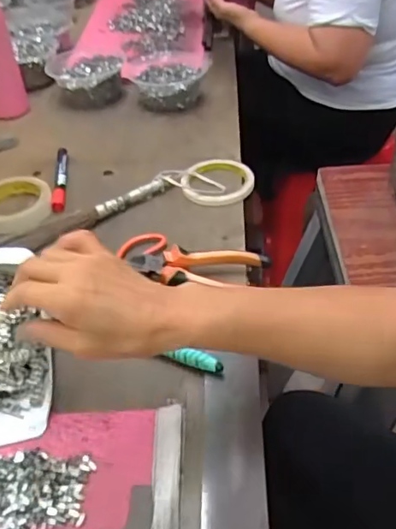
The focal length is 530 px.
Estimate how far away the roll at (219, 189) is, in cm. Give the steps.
Opposite edges: (179, 183), (254, 183)
Real size across the line of sight ≈ 10.2 cm
Size in the image = 254 − 179 = 75 px
Distance from the camera = focal length × real size ÷ size in the image = 530 × 10.2 ÷ 75 = 72.1 cm
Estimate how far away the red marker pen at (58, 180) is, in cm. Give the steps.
Opposite edges: (62, 147), (57, 213)
Real size across the line of sight ≈ 9.2 cm
Size in the image = √((62 − 57)² + (213 − 147)²) = 66 px
Distance from the camera = focal length × real size ÷ size in the image = 530 × 9.2 ÷ 66 = 73.9 cm
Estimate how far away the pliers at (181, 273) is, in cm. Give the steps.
Opposite edges: (129, 264), (268, 264)
Real size across the line of sight ≈ 15.0 cm
Size in the image = 268 − 129 = 139 px
Distance from the camera = focal length × real size ÷ size in the image = 530 × 15.0 ÷ 139 = 57.2 cm
